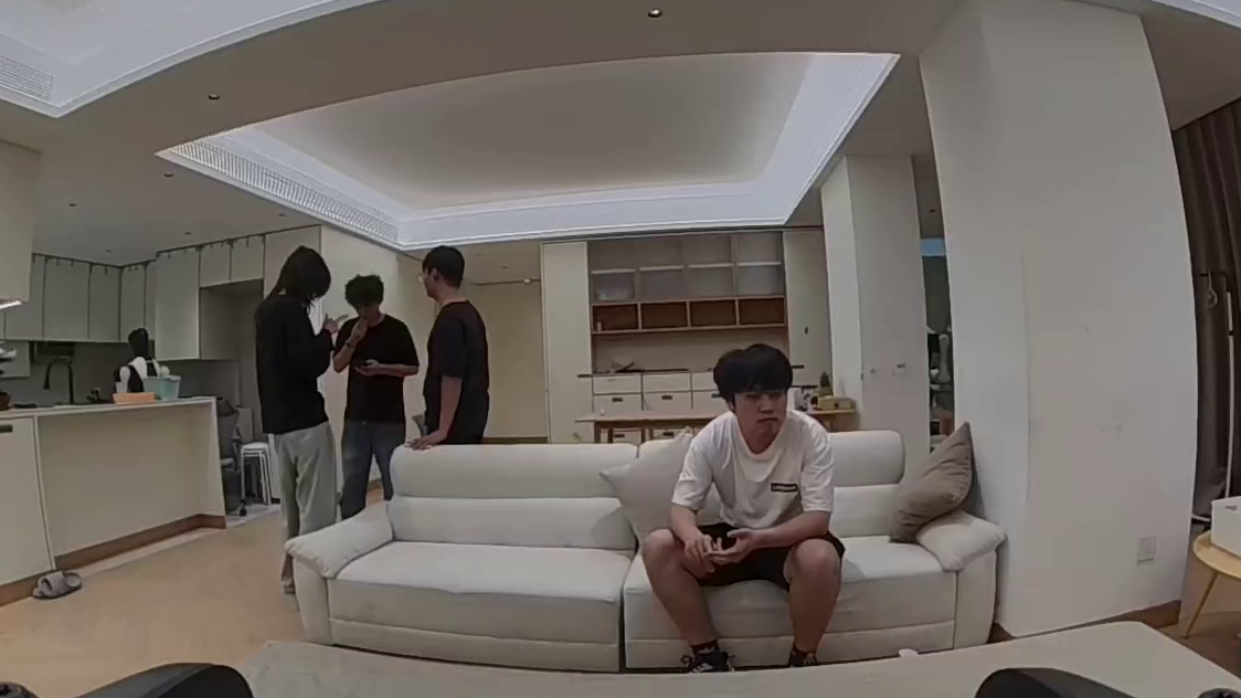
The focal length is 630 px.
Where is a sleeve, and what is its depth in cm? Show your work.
Pixel: (818, 474)
Endpoints: (817, 424), (817, 510)
Size in the image = 510 - 424 = 86 px
True size: about 26.4 cm
Depth = focal length * true size / size in the image = 630 * 26.4 / 86 = 193.4 cm
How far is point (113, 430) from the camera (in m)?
3.148
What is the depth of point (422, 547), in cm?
256.8
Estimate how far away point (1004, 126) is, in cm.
173.6
